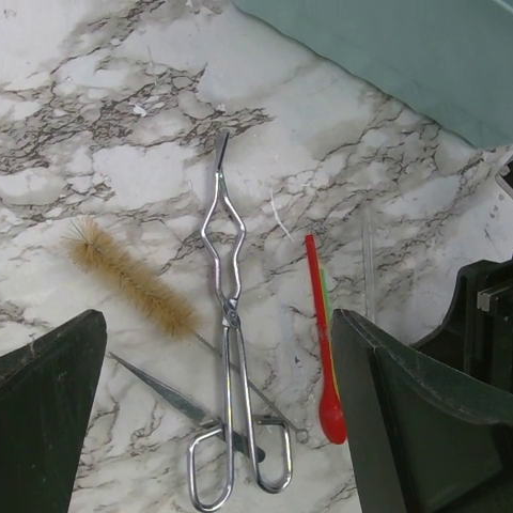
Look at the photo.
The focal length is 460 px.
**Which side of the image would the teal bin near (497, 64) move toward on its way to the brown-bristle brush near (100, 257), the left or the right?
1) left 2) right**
1

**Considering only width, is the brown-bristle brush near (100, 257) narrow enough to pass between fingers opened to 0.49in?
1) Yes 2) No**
2

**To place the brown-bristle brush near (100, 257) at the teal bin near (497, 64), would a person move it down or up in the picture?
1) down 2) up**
2

